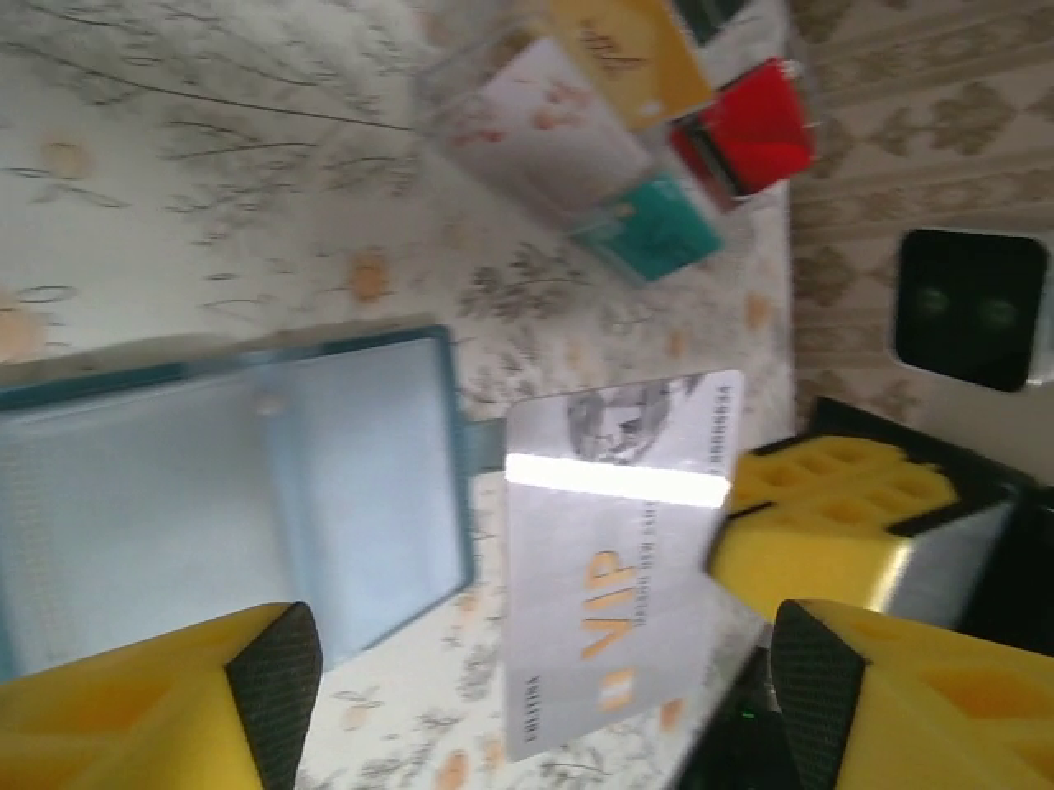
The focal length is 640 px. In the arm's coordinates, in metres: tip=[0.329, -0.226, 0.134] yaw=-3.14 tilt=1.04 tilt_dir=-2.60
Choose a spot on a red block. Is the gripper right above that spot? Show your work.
Red block: pixel (750, 134)
Where the gripper would land: (181, 543)
Offset right in the picture ≈ 0.238 m
Offset up in the picture ≈ 0.162 m
Picture right, in the arm's axes = (cos(yaw), sin(yaw)) = (cos(-3.14), sin(-3.14)) = (-1.000, -0.002)
Picture up, in the arm's axes = (-sin(yaw), cos(yaw)) = (0.002, -1.000)
Move = offset right × picture right + offset up × picture up = 0.238 × (-1.000, -0.002) + 0.162 × (0.002, -1.000) = (-0.238, -0.162) m
Target = tip + move = (0.329, -0.226) + (-0.238, -0.162) = (0.091, -0.388) m
Distance to move = √((-0.238)² + (-0.162)²) = 0.288 m
Lined up (within 0.02 m)? 0.288 ≥ 0.02, so no
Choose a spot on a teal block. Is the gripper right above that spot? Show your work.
Teal block: pixel (652, 232)
Where the gripper would land: (181, 543)
Offset right in the picture ≈ 0.225 m
Offset up in the picture ≈ 0.118 m
Picture right, in the arm's axes = (cos(yaw), sin(yaw)) = (cos(-3.14), sin(-3.14)) = (-1.000, -0.002)
Picture up, in the arm's axes = (-sin(yaw), cos(yaw)) = (0.002, -1.000)
Move = offset right × picture right + offset up × picture up = 0.225 × (-1.000, -0.002) + 0.118 × (0.002, -1.000) = (-0.225, -0.118) m
Target = tip + move = (0.329, -0.226) + (-0.225, -0.118) = (0.104, -0.344) m
Distance to move = √((-0.225)² + (-0.118)²) = 0.254 m
Lined up (within 0.02 m)? 0.254 ≥ 0.02, so no
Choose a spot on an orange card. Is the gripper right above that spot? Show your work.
Orange card: pixel (624, 41)
Where the gripper would land: (181, 543)
Offset right in the picture ≈ 0.140 m
Offset up in the picture ≈ 0.169 m
Picture right, in the arm's axes = (cos(yaw), sin(yaw)) = (cos(-3.14), sin(-3.14)) = (-1.000, -0.002)
Picture up, in the arm's axes = (-sin(yaw), cos(yaw)) = (0.002, -1.000)
Move = offset right × picture right + offset up × picture up = 0.140 × (-1.000, -0.002) + 0.169 × (0.002, -1.000) = (-0.140, -0.169) m
Target = tip + move = (0.329, -0.226) + (-0.140, -0.169) = (0.189, -0.395) m
Distance to move = √((-0.140)² + (-0.169)²) = 0.219 m
Lined up (within 0.02 m)? 0.219 ≥ 0.02, so no
